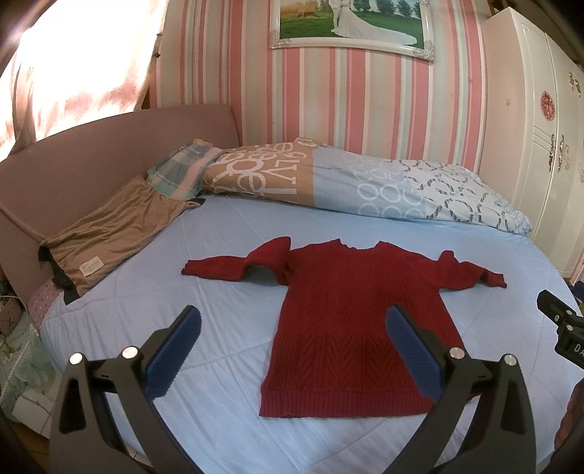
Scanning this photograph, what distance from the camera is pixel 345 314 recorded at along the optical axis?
0.46 metres

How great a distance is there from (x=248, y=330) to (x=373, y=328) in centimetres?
25.9

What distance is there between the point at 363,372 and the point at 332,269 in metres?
0.31

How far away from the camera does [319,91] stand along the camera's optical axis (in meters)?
1.50

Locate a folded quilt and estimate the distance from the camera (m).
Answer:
[364, 190], 0.887 m

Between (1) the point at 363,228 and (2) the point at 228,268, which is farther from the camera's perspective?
(1) the point at 363,228

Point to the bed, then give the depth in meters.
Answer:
(219, 419), 0.261 meters

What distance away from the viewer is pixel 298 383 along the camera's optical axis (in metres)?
0.31

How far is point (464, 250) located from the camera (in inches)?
26.38

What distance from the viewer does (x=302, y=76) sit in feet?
4.78

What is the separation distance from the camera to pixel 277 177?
37.95 inches

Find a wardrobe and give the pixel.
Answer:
[529, 128]

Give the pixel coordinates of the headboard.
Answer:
(91, 146)

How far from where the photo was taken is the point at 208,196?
3.623 feet

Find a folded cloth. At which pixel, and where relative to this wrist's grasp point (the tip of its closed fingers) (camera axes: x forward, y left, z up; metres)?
[113, 226], offset (0.539, 0.693, 0.086)

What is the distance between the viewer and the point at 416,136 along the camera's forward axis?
1.47 metres

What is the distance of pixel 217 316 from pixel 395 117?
1.79m

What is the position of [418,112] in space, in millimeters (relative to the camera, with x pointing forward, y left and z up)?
(1362, -992, 1008)

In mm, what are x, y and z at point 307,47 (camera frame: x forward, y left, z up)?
(1306, -117, 1532)

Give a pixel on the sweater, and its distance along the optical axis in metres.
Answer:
(342, 328), 0.421 metres

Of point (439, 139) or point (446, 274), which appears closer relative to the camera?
point (446, 274)

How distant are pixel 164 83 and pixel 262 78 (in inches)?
33.53

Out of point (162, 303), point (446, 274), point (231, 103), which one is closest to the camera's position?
point (162, 303)
